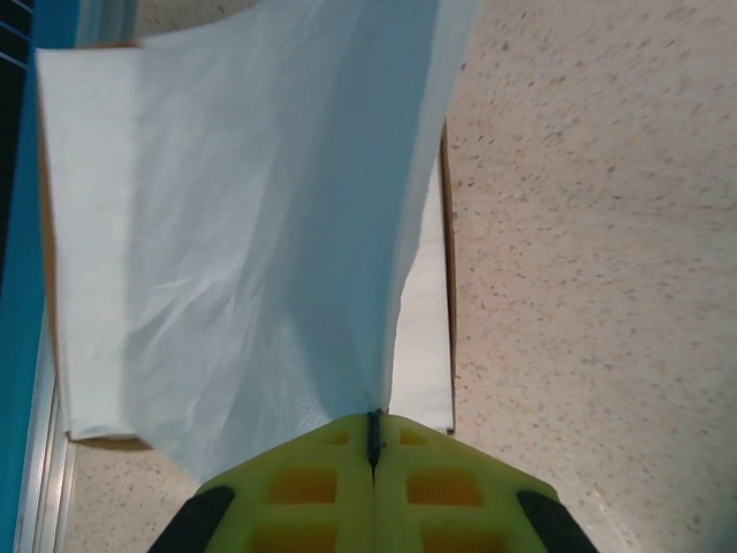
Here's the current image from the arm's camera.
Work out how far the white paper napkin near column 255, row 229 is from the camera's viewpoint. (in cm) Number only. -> 23.0
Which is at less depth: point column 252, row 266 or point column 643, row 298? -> point column 252, row 266
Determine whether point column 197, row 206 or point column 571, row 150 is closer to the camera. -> point column 197, row 206
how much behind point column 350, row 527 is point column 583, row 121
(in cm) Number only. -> 21.1
